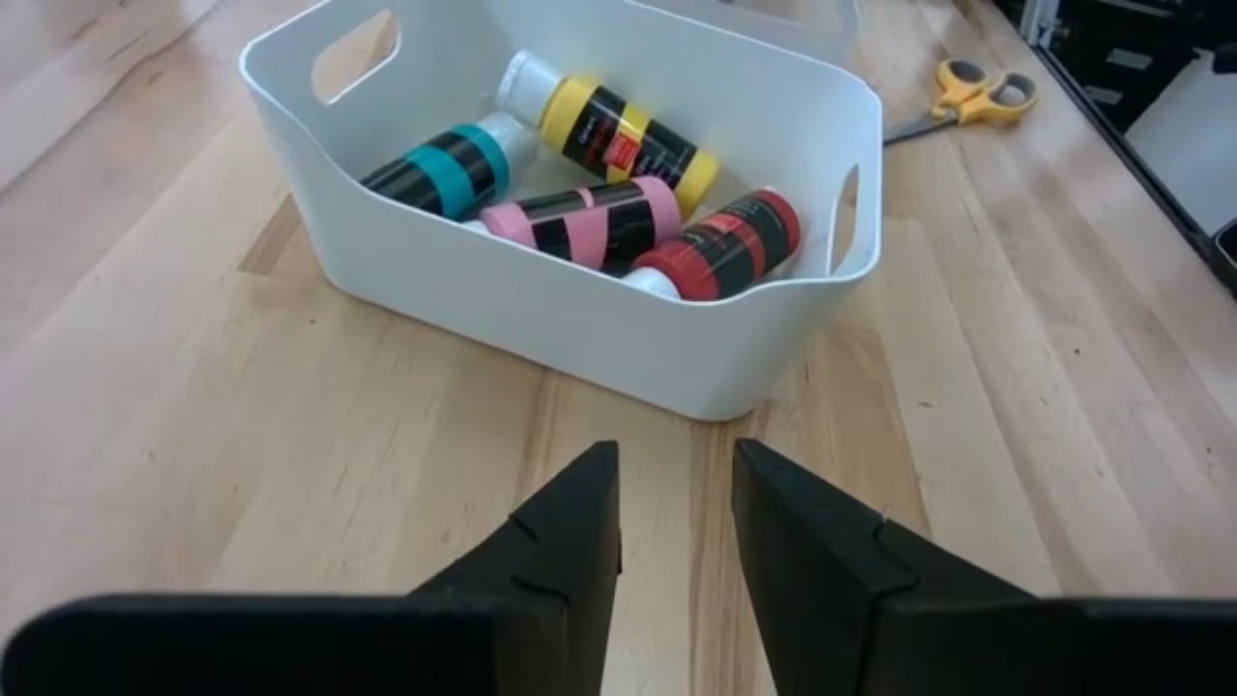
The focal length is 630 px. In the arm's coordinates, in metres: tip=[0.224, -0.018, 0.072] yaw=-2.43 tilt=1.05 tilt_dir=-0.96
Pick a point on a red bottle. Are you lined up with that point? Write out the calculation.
Red bottle: pixel (737, 244)
Spot straight below the gripper: (604, 619)
Error right in the image: about 0.041 m
Error up in the image: about 0.127 m
Image right, in the arm's axes = (cos(yaw), sin(yaw)) = (cos(-2.43), sin(-2.43)) = (-0.757, -0.653)
Image up, in the arm's axes = (-sin(yaw), cos(yaw)) = (0.653, -0.757)
Move = error right * image right + error up * image up = 0.041 * (-0.757, -0.653) + 0.127 * (0.653, -0.757) = (0.052, -0.123) m
Target = tip + move = (0.224, -0.018) + (0.052, -0.123) = (0.276, -0.141) m
Distance to move = sqrt(0.052^2 + (-0.123)^2) = 0.134 m
Lined up (within 0.02 m)? 0.134 >= 0.02, so no
